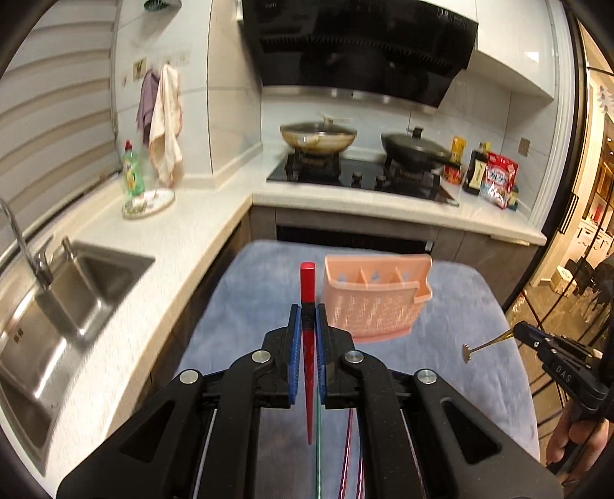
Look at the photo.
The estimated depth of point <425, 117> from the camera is 1.011 m.
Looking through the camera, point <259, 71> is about 0.875 m away.
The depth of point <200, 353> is 0.351 m.
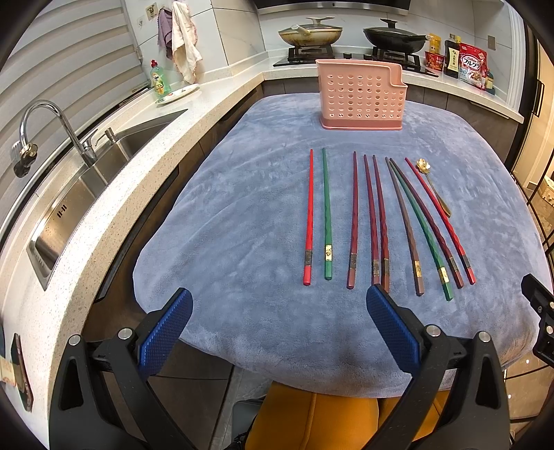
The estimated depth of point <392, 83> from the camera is 0.309 m.
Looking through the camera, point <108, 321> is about 0.224 m away.
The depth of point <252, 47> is 0.875 m.
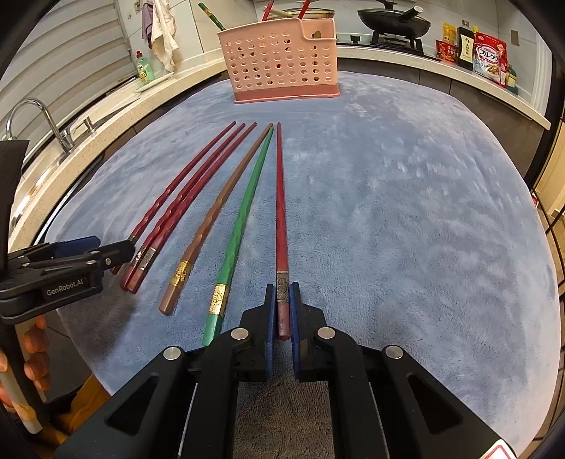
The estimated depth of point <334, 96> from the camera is 0.301 m.
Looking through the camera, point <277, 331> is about 0.112 m away.
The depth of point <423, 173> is 0.170 m.
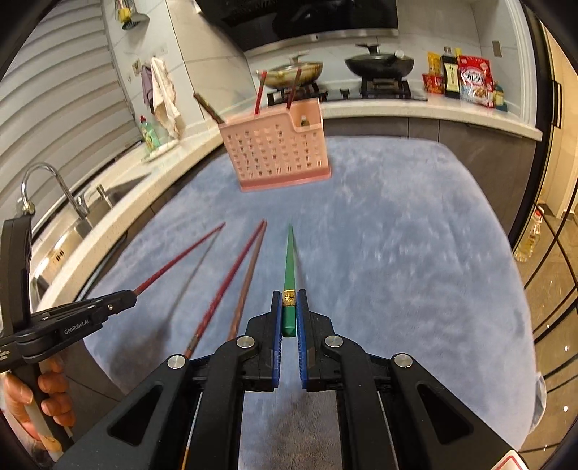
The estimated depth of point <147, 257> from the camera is 0.361 m.
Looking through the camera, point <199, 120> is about 0.839 m away.
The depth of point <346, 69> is 0.966 m.
